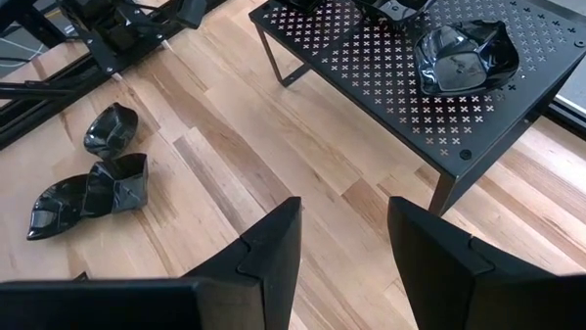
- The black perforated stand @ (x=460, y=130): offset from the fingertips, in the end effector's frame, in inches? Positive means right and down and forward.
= (4.6, 1.0, 7.0)
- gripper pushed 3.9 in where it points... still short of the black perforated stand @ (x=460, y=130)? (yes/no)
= Yes.
